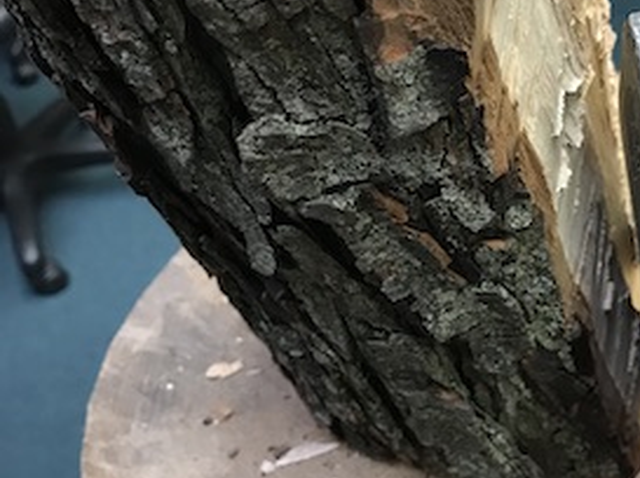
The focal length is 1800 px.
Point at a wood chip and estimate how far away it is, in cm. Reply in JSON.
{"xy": [298, 455], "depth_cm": 82.2}
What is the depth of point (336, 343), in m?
0.736
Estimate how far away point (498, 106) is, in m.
0.654
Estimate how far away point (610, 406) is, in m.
0.760
